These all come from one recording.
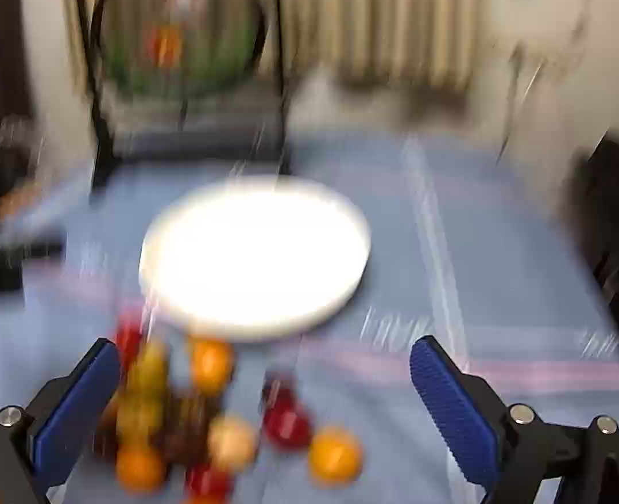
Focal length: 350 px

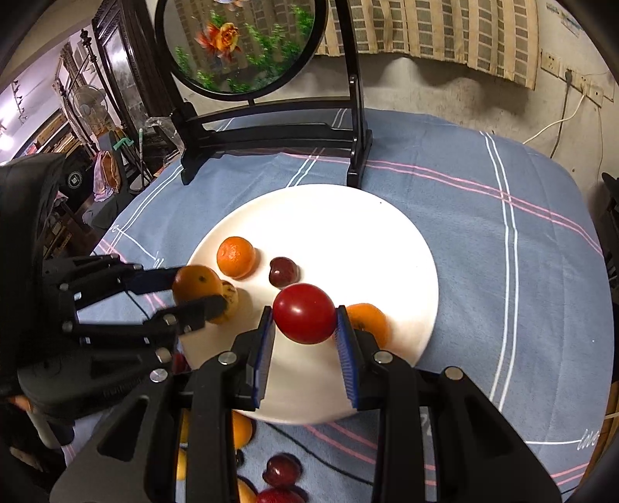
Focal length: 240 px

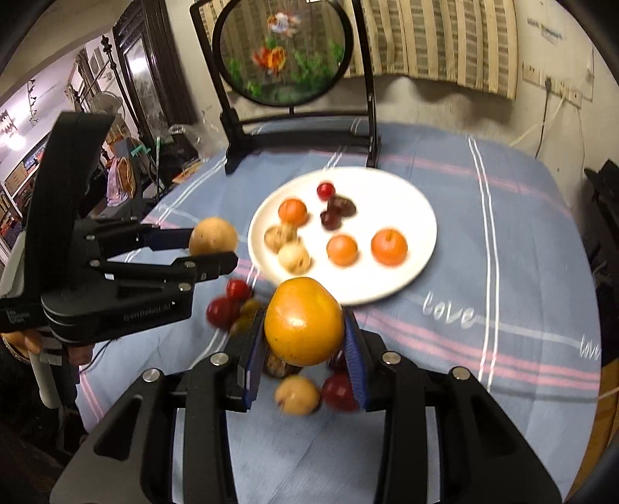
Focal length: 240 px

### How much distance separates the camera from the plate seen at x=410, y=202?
12.6in

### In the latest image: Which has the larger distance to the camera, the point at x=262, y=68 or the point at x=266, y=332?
The point at x=262, y=68

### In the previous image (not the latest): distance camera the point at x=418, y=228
9.7in

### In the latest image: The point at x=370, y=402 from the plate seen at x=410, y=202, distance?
12.4in

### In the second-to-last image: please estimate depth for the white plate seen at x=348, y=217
10.4in

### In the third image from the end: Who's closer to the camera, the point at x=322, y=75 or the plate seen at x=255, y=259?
The plate seen at x=255, y=259

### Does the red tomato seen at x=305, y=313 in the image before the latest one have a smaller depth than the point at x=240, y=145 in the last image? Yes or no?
Yes

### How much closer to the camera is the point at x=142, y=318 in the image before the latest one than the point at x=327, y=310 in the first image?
3.6in

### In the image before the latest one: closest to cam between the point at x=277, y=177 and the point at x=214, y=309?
The point at x=214, y=309

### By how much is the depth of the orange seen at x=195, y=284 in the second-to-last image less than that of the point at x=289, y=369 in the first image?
6.0in

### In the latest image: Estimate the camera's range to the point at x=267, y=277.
10.6in

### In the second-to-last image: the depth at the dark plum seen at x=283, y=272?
8.8in

